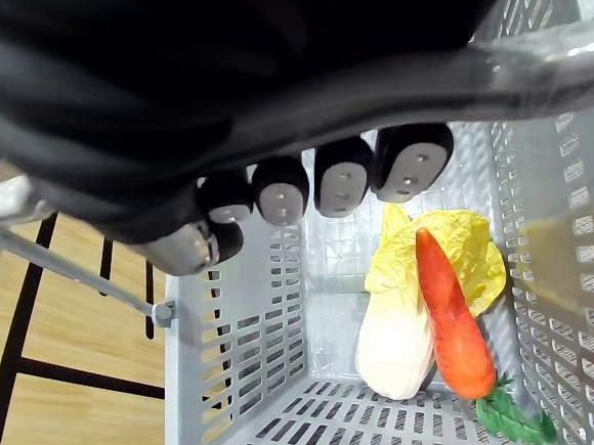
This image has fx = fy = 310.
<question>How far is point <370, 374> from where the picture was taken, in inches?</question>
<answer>11.0in</answer>
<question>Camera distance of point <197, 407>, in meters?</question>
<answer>0.204m</answer>
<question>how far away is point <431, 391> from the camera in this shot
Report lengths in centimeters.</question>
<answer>28.6cm</answer>
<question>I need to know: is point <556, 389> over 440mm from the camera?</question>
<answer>Nope</answer>
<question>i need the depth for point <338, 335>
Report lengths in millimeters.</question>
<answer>341mm</answer>
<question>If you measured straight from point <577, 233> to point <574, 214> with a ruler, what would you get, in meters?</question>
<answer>0.009m</answer>
